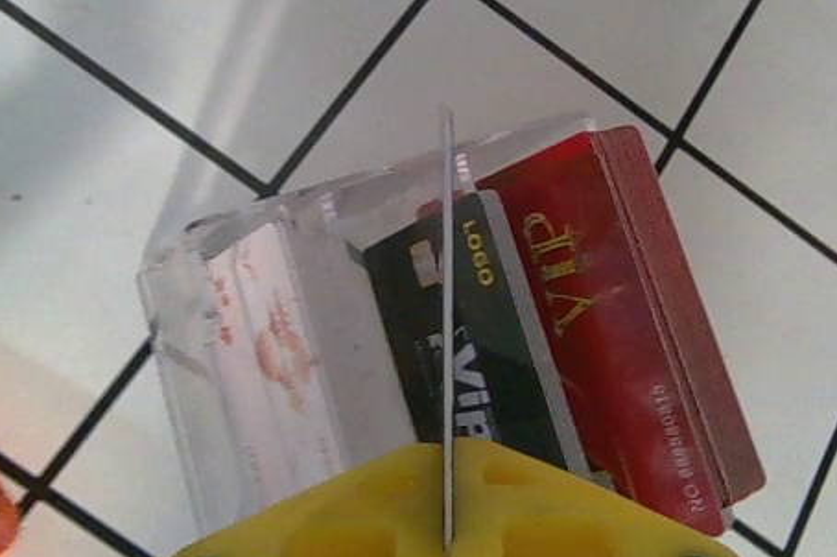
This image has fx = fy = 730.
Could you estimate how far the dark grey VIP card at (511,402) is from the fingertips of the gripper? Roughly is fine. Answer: 7 centimeters.
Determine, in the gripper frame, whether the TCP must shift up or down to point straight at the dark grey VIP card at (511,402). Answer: Down.
